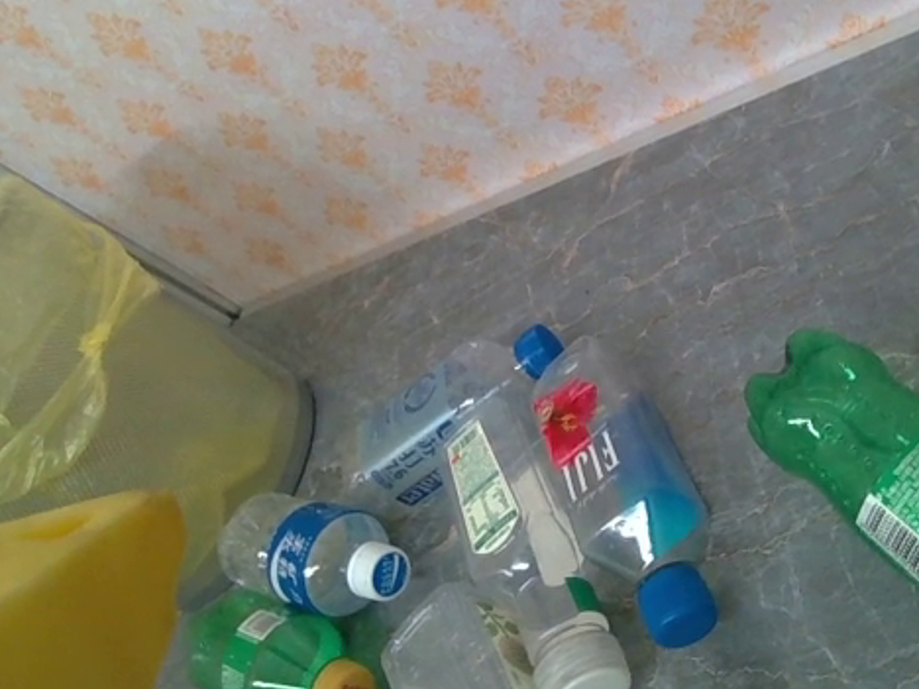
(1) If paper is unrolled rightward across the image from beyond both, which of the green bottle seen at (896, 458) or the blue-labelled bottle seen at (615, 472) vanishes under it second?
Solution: the green bottle
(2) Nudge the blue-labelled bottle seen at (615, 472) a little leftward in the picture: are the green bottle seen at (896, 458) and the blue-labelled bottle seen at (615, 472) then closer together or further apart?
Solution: further apart
